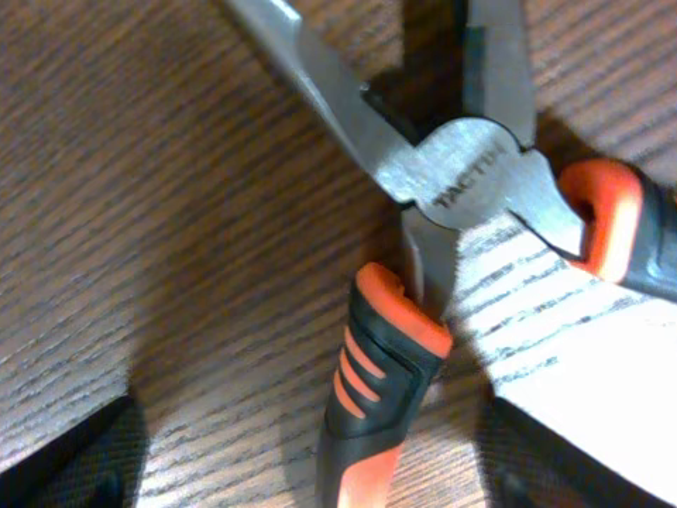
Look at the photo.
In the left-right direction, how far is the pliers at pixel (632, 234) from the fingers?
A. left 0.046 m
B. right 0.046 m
B.
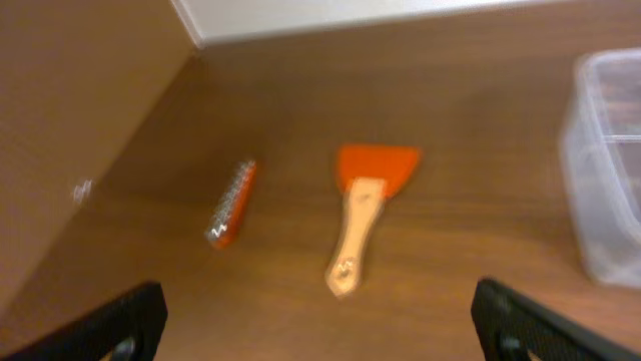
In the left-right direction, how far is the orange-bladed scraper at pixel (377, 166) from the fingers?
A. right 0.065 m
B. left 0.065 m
A.
